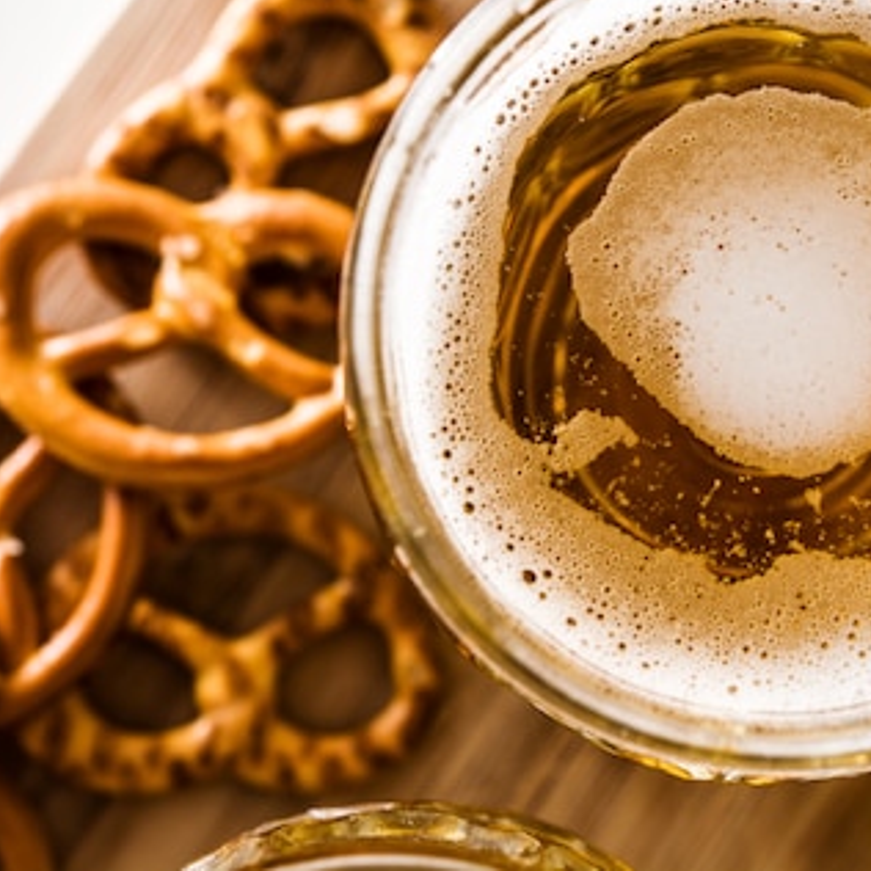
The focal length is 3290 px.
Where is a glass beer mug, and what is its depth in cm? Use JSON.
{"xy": [825, 310], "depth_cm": 34.4}
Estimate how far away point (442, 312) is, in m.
0.340
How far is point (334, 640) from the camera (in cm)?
42.8
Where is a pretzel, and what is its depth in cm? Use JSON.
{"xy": [249, 662], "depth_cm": 42.1}
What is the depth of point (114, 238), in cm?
41.8
